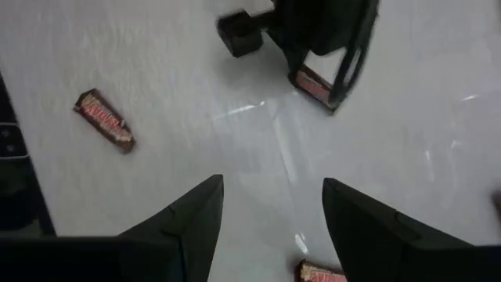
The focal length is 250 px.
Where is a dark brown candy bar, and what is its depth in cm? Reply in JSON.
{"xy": [92, 106], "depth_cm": 30.4}
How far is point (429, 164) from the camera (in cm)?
37.9
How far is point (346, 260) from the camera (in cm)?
8.5
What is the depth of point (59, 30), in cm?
32.3
